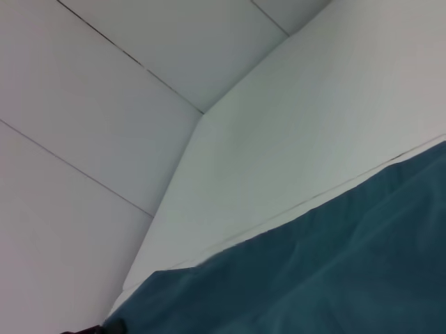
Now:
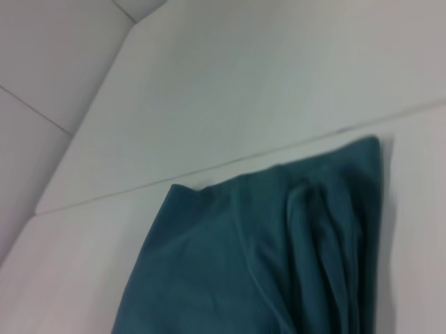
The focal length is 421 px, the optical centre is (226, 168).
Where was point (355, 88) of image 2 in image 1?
[403, 119]
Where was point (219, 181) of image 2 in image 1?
[285, 225]
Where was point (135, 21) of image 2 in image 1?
[203, 112]
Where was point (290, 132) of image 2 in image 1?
[347, 169]
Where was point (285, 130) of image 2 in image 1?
[341, 168]
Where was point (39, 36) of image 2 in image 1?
[122, 133]
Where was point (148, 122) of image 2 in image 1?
[217, 190]
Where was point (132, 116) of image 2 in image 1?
[203, 188]
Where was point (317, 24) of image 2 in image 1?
[361, 76]
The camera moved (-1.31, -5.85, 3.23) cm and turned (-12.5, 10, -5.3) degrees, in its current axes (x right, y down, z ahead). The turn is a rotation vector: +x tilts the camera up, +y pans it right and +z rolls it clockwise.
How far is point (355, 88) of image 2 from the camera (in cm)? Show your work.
Same point in image 1: (403, 119)
Lens distortion: small
With the camera's turn undone = (403, 119) rotated by (12.5, -10, 5.3) degrees = (335, 41)
Shift in y = 41 - 88 = -47 px
Pixels from centre = 41 - 168 = -127 px
Depth = (focal length * move down - pixels from centre * move ahead) / shift = (421 * (-5.85) - (-127) * 3.23) / (-47) = (-2462.85 - (-410.21)) / (-47) = -2052.64 / (-47) = 43.7 cm
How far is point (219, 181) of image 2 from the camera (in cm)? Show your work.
Same point in image 1: (285, 225)
Lens distortion: small
With the camera's turn undone = (285, 225) rotated by (12.5, -10, 5.3) degrees = (210, 134)
Shift in y = 134 - 181 = -47 px
Pixels from centre = 134 - 168 = -34 px
Depth = (focal length * move down - pixels from centre * move ahead) / shift = (421 * (-5.85) - (-34) * 3.23) / (-47) = (-2462.85 - (-109.82)) / (-47) = -2353.03 / (-47) = 50.1 cm
